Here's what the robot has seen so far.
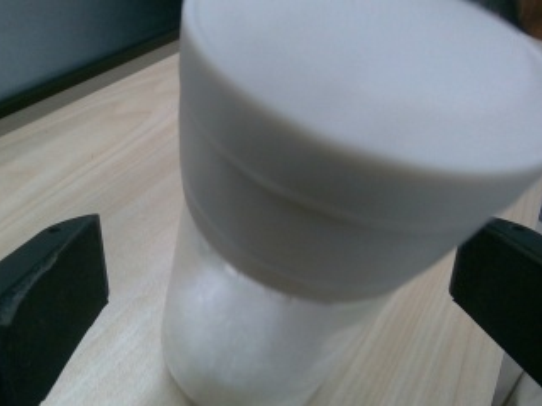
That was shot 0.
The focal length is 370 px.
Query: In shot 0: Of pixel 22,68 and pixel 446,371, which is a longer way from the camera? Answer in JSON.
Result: {"result": "pixel 22,68"}
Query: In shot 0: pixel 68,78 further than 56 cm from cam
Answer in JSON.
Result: {"result": false}
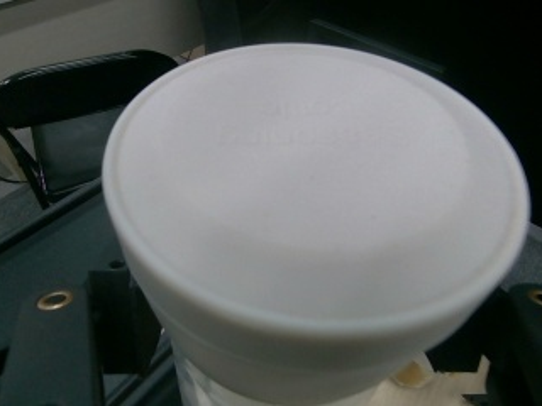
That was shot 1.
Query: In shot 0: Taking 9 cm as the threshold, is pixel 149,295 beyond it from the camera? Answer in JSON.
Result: {"result": true}
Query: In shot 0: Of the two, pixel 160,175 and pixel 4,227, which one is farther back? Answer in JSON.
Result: {"result": "pixel 160,175"}
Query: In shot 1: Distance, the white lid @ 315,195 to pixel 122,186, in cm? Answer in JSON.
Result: {"result_cm": 3.2}
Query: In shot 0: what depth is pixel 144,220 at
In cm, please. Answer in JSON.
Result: {"result_cm": 18.3}
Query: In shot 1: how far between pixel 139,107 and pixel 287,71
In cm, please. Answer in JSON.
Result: {"result_cm": 3.3}
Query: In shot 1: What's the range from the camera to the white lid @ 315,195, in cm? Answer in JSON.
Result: {"result_cm": 6.2}
